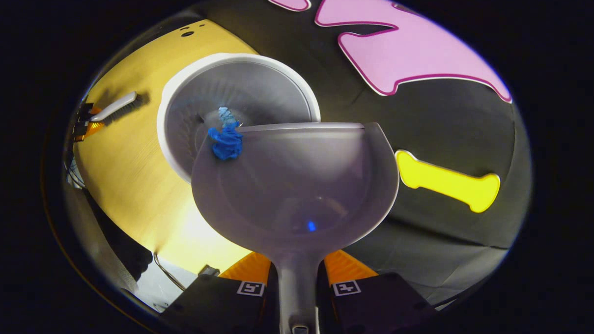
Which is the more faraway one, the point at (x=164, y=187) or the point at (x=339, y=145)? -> point at (x=164, y=187)
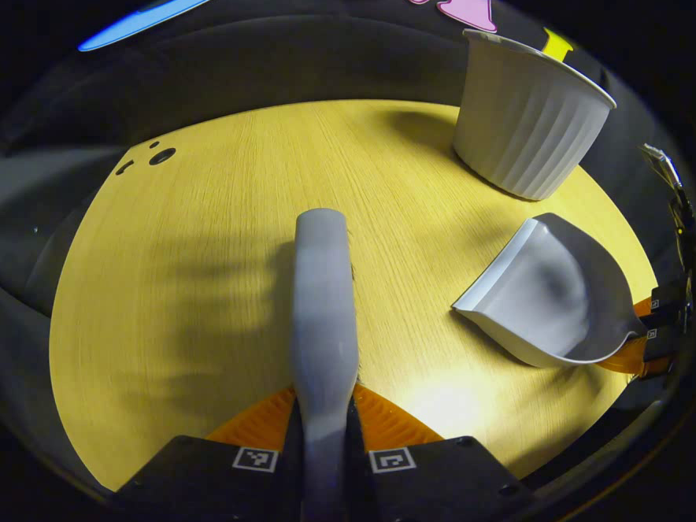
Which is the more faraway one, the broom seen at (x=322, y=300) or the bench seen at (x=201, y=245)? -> bench
